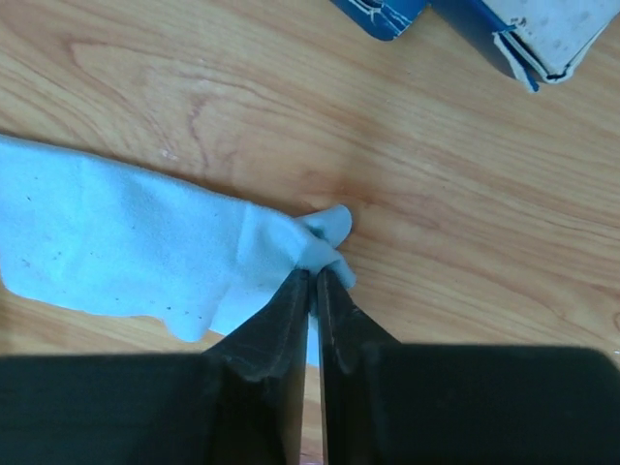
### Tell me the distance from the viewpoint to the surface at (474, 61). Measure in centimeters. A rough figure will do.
Around 12 centimeters

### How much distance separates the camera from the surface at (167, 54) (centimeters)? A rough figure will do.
Around 12 centimeters

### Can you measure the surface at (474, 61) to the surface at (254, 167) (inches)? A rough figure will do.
Around 3 inches

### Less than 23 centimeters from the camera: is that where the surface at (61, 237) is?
Yes

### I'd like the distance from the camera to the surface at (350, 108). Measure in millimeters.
Around 127 millimeters

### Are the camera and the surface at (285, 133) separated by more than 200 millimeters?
No

